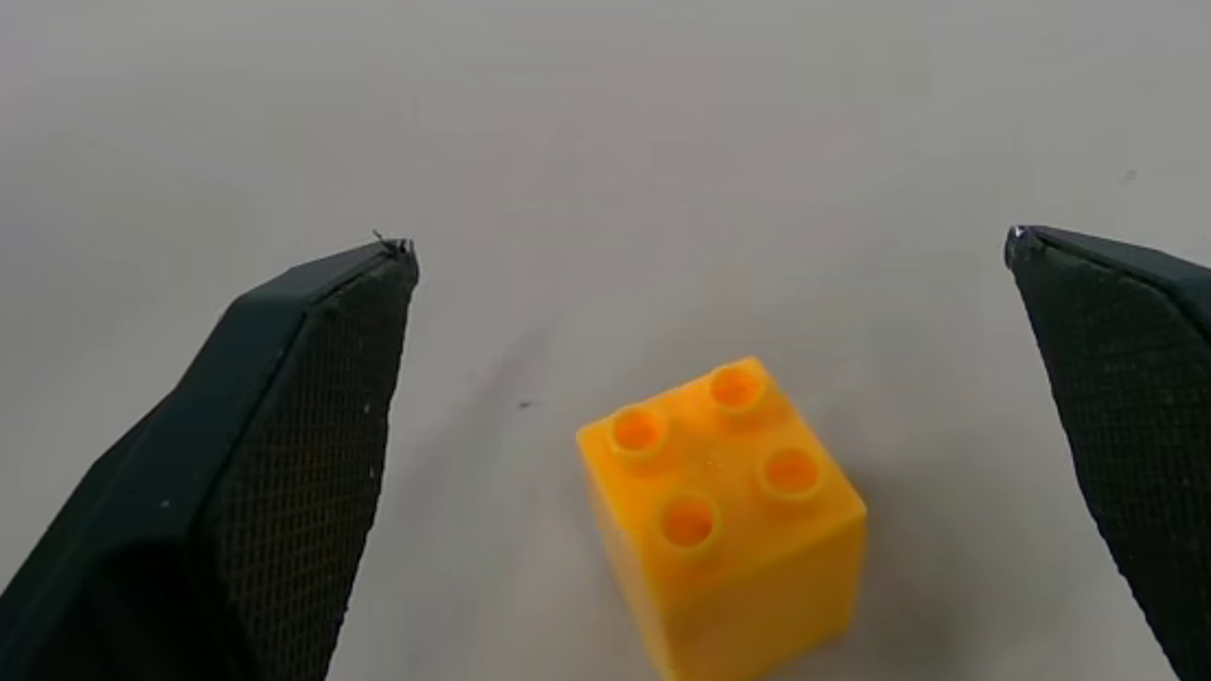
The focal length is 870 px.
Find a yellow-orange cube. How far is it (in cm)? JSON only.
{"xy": [723, 531], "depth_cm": 10.9}
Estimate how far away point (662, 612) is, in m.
0.103
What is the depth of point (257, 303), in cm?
7.4
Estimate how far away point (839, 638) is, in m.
0.125
